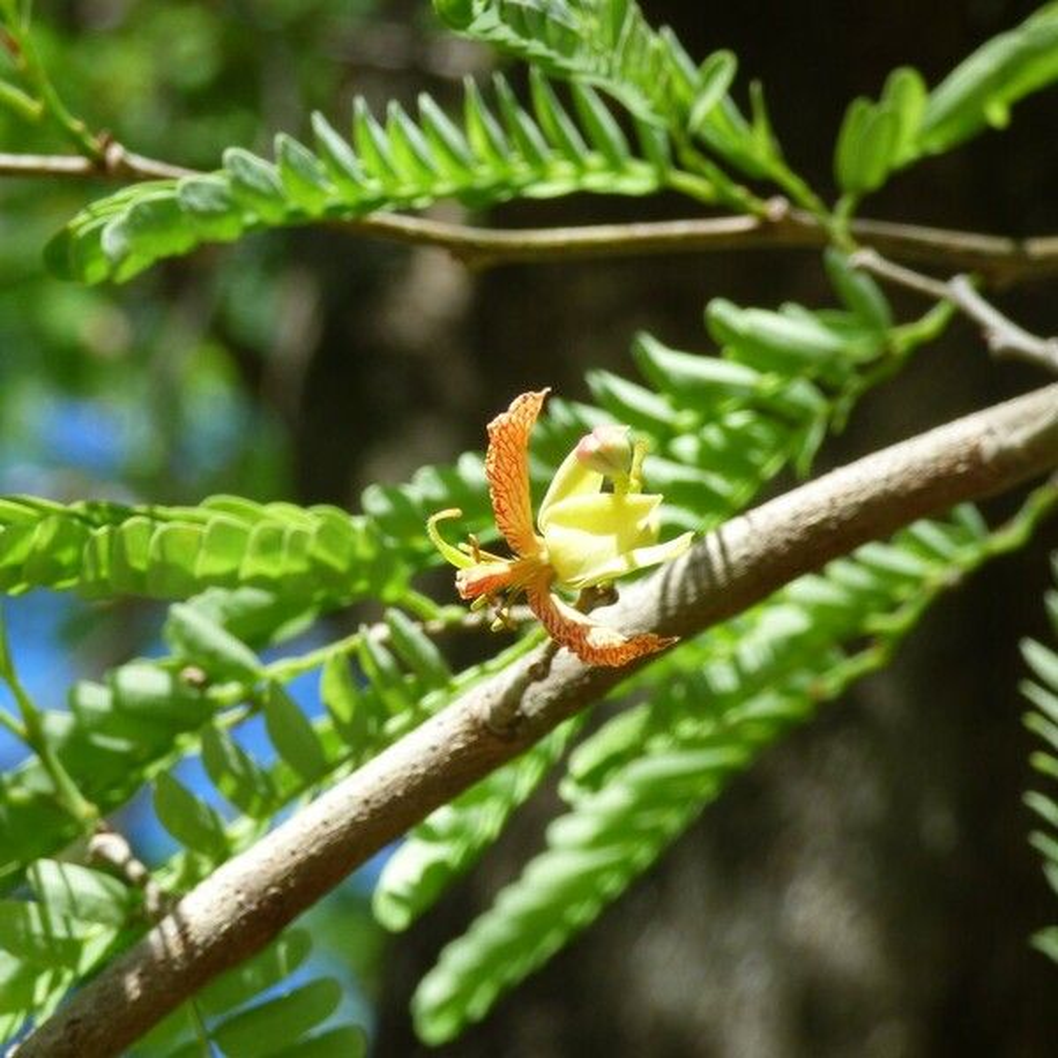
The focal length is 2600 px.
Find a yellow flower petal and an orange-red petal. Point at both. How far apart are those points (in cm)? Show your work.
Yellow flower petal: pixel (632, 561), depth ≈ 27.2 cm
Orange-red petal: pixel (514, 471), depth ≈ 27.0 cm
Gap in the image plane ≈ 1.5 cm
Depth gap = 27.2 - 27.0 = 0.2 cm
Total distance = √(gap in the image plane² + depth gap²) = √(1.5² + 0.2²) = 1.5 cm
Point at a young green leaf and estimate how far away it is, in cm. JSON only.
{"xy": [81, 893], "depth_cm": 31.0}
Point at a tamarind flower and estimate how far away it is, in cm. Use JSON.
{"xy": [565, 535], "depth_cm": 27.4}
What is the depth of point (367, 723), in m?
0.331
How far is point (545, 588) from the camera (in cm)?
27.3
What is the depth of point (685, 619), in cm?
29.2
